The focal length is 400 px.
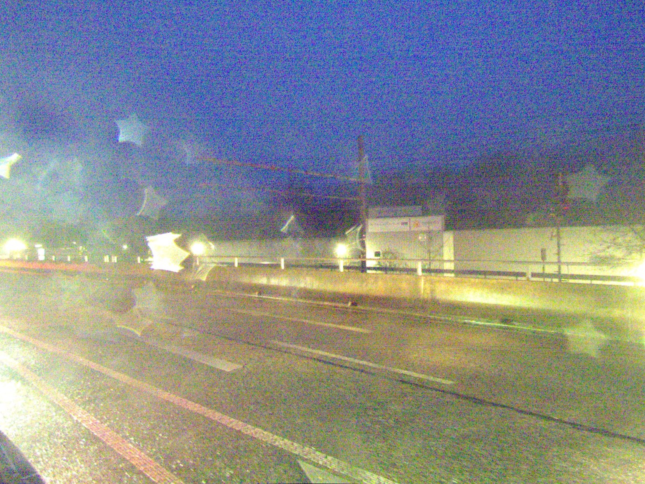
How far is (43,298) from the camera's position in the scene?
41.1 ft

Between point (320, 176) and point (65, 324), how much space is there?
19863 mm

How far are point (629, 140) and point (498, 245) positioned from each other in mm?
18843

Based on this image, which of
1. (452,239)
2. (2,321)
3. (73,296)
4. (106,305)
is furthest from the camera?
(452,239)

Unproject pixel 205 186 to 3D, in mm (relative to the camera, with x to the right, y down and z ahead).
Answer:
(-5675, -2633, 19407)

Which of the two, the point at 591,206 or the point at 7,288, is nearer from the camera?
the point at 7,288

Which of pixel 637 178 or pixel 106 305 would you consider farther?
pixel 637 178

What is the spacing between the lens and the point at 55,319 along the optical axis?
8.64 metres

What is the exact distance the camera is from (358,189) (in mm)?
30070

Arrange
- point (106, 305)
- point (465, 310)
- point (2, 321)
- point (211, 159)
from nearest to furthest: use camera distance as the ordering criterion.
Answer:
1. point (465, 310)
2. point (2, 321)
3. point (106, 305)
4. point (211, 159)

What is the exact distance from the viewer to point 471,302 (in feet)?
26.0

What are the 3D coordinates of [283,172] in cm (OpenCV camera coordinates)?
(-235, -405, 2392)

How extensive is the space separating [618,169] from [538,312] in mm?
23219

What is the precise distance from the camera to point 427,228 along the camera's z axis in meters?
49.9

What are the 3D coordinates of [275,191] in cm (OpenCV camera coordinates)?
(-269, -279, 2286)

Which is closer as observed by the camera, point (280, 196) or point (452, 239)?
point (280, 196)

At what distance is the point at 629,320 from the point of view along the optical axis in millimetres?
6297

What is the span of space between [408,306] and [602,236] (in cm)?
4175

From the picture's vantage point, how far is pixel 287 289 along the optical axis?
37.0 feet

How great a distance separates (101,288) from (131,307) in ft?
21.9

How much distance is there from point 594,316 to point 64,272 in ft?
79.8

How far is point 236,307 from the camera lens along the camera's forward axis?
32.8 ft

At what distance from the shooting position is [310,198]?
83.4ft
